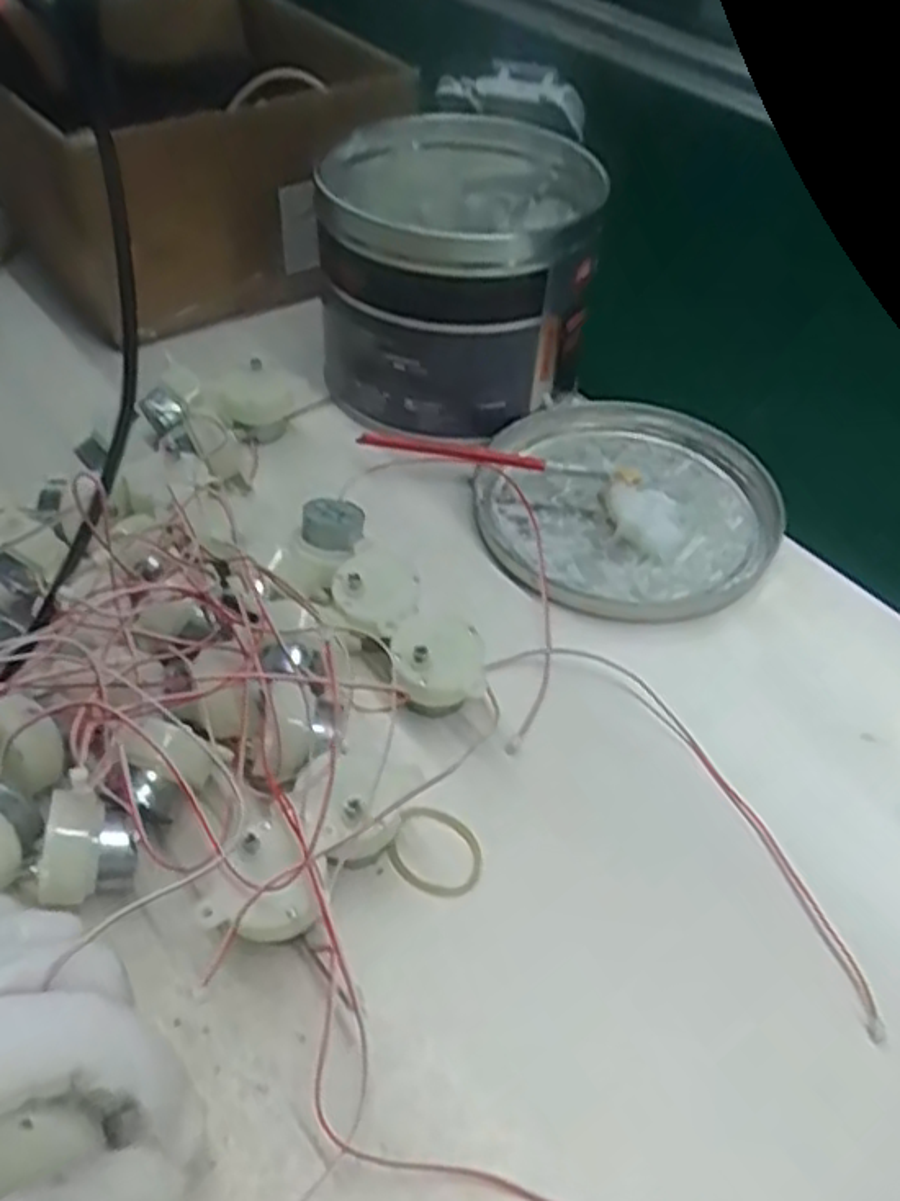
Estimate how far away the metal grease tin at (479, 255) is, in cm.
44.6
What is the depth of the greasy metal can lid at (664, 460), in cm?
41.0
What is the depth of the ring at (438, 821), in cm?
29.4
